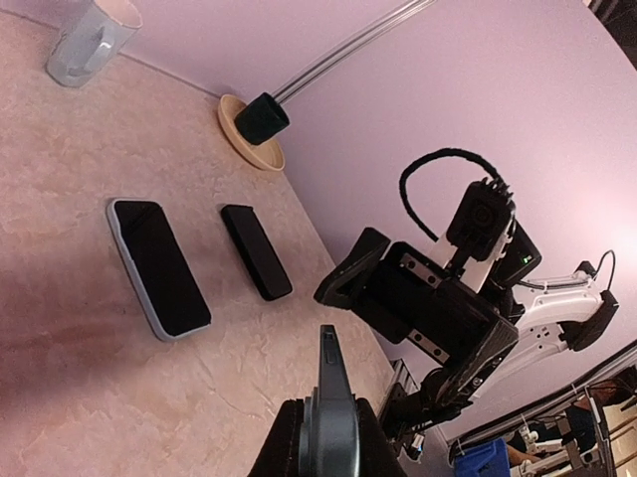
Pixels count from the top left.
Which one is less deep in the scene, the spot at pixel (142, 31) or the spot at pixel (76, 212)? Reply in plain English. When the spot at pixel (142, 31) and the spot at pixel (76, 212) are compared by distance to the camera, the closer is the spot at pixel (76, 212).
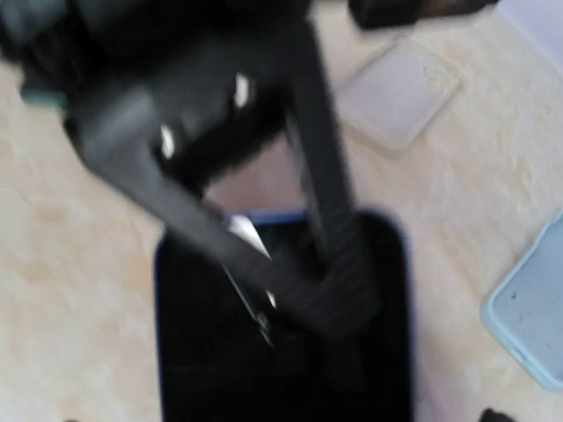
Which one is less deep in the scene, the spot at pixel (449, 89) or the spot at pixel (362, 227)? Reply in plain English. When the spot at pixel (449, 89) and the spot at pixel (362, 227) are compared by distance to the camera, the closer is the spot at pixel (362, 227).
